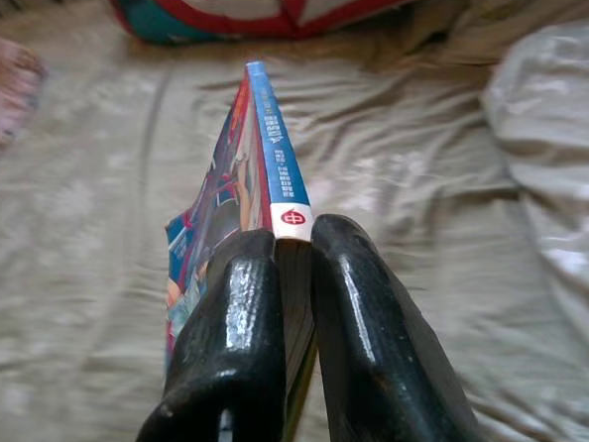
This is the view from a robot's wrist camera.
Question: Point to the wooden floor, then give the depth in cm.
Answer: no wooden floor visible

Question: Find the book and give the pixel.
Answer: (268, 173)

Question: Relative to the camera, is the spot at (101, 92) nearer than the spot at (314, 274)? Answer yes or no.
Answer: no

